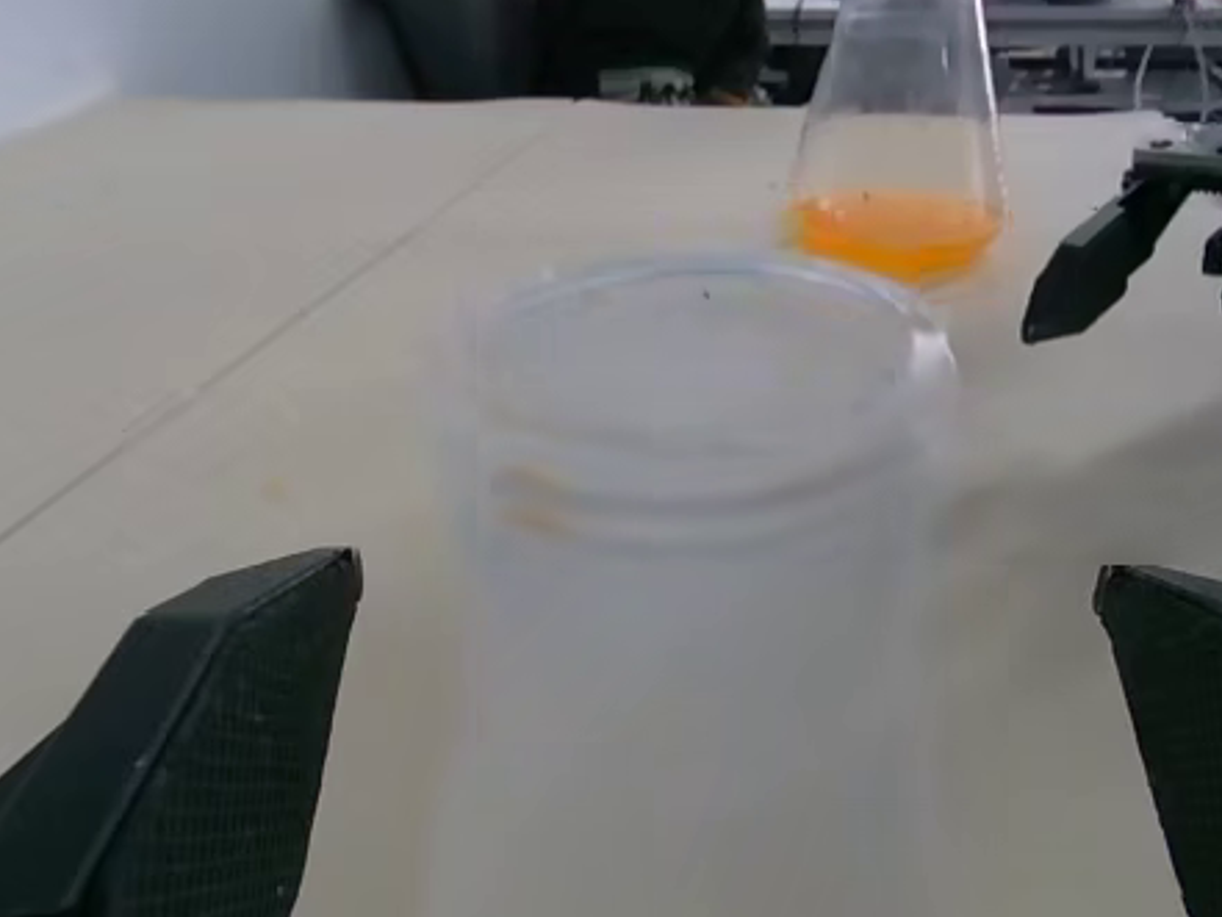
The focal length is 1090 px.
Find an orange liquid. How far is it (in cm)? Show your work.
Pixel: (890, 231)
Opposite edges: (793, 238), (993, 238)
Apparent size = 993 - 793 = 200 px
Actual size ≈ 8.1 cm
Distance = focal length * actual size / apparent size = 1090 * 8.1 / 200 = 44.1 cm
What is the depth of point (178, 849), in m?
0.064
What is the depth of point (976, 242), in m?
0.435
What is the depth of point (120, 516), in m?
0.320
